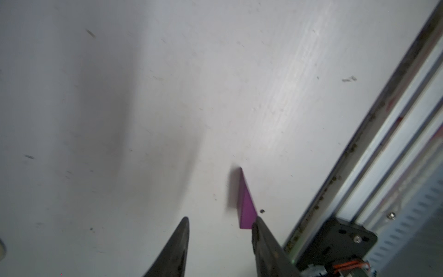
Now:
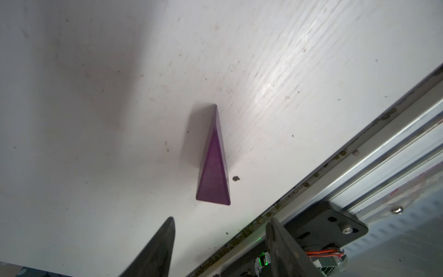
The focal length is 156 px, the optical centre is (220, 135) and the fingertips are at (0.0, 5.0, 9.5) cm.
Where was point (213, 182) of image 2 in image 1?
[248, 216]
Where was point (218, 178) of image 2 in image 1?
[251, 213]
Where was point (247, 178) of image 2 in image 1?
[270, 209]
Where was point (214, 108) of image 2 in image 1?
[240, 169]
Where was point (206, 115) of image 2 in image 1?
[236, 174]
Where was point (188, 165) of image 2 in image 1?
[229, 207]
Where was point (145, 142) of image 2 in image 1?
[202, 196]
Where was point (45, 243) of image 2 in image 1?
out of view
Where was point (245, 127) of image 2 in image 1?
[260, 176]
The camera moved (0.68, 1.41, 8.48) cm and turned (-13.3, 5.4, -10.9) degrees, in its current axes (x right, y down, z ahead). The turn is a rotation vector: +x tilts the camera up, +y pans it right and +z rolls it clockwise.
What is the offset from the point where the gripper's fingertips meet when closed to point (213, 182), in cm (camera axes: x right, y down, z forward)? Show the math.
In image 1: (248, 216)
Lens distortion: small
Corrected for the turn = (248, 216) rotated by (13.3, -5.4, 10.9) degrees = (220, 176)
Disparity in x = 220 - 213 = 7 px, too small to triangulate
Depth ≈ 10.3 cm
Right of the camera ≈ -0.4 cm
Down from the camera ≈ 2.9 cm
From the fingertips = (right, down, depth) - fingertips = (-0.4, 2.9, 10.3) - (0.0, 5.0, 9.5) = (-0.4, -2.1, 0.8) cm
Between the fingers? no
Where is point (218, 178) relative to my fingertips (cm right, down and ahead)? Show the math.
In image 1: (251, 213)
Lens distortion: small
Corrected for the turn = (251, 213) rotated by (13.3, -5.4, 10.9) degrees = (223, 174)
Disparity in x = 223 - 218 = 5 px, too small to triangulate
Depth ≈ 10.1 cm
Right of the camera ≈ -0.1 cm
Down from the camera ≈ 2.6 cm
From the fingertips = (right, down, depth) - fingertips = (-0.1, 2.6, 10.1) - (0.0, 5.0, 9.5) = (-0.1, -2.4, 0.6) cm
Between the fingers? no
